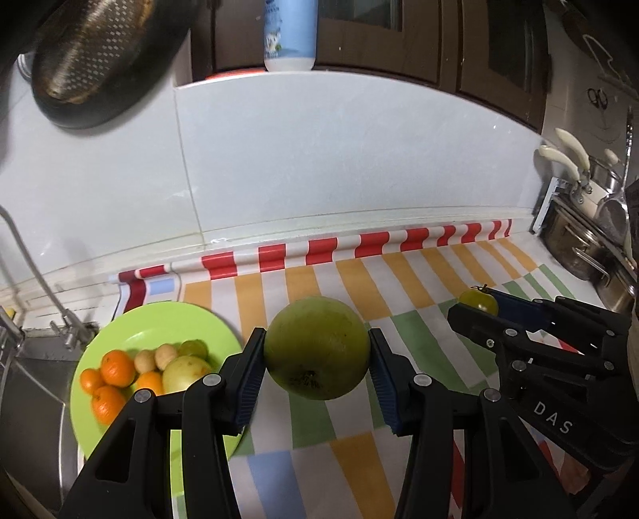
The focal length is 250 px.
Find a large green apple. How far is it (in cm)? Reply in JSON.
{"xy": [316, 348], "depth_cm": 9.1}
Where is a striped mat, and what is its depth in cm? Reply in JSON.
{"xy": [399, 280], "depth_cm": 31.4}
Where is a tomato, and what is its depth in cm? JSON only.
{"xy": [478, 300], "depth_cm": 13.1}
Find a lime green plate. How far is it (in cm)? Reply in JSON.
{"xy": [159, 323], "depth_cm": 23.6}
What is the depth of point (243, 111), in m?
0.208
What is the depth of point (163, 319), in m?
0.239
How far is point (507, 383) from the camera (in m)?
0.066
